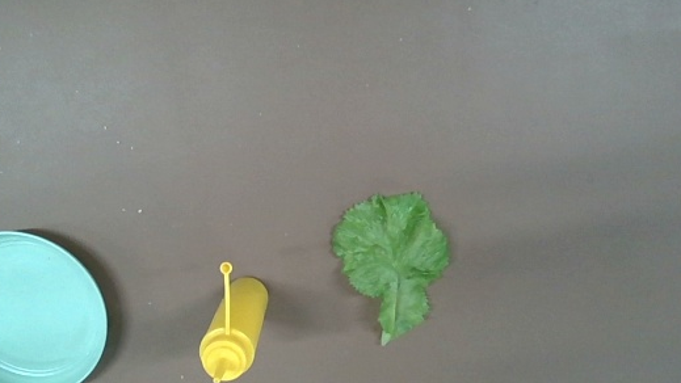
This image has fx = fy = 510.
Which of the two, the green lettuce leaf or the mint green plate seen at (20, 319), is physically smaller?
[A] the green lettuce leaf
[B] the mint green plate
[A]
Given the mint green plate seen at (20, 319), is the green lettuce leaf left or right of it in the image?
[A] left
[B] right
[B]
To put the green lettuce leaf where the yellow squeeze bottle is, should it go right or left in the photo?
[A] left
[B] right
[A]
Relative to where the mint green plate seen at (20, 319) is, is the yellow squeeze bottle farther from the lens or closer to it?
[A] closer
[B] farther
[A]
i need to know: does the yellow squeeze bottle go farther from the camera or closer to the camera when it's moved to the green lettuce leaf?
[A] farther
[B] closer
[A]
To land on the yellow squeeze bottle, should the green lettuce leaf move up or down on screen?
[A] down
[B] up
[A]
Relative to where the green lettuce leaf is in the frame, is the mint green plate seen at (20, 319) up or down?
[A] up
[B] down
[B]
